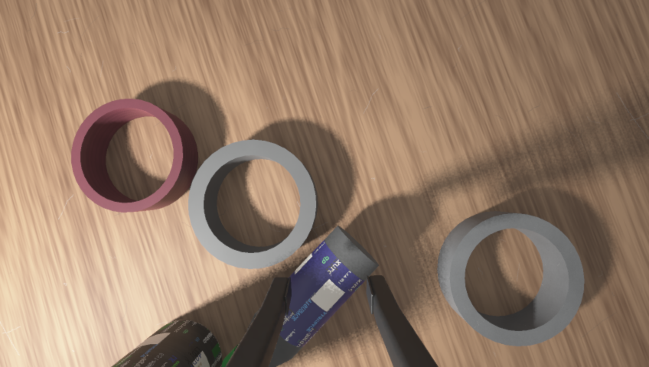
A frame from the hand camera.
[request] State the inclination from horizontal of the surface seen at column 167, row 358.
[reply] 90 deg.
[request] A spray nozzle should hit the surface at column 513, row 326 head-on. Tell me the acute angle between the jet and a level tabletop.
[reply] 0 deg.
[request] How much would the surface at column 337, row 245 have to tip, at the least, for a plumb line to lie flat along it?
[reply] 50 deg.
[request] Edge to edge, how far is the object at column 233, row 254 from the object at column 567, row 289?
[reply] 108 millimetres.
